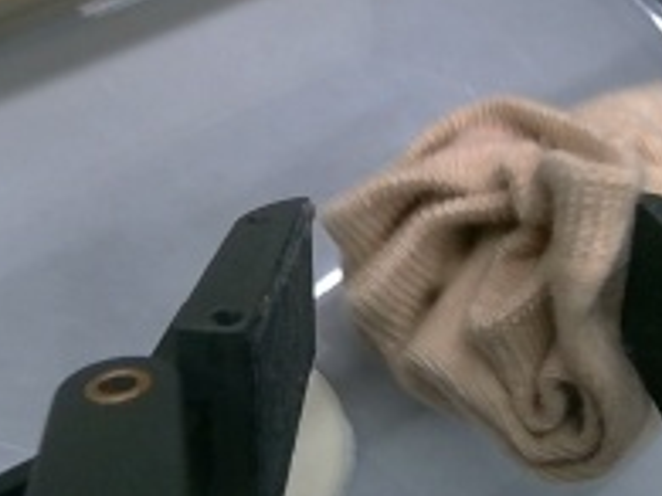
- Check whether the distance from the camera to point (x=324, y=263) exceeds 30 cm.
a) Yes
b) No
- b) No
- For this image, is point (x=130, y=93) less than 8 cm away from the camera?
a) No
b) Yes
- a) No
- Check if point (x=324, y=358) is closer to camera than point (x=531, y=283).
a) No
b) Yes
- a) No
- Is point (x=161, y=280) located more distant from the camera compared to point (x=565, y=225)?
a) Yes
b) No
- a) Yes
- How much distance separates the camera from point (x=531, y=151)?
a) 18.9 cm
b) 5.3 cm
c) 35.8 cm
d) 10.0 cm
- d) 10.0 cm
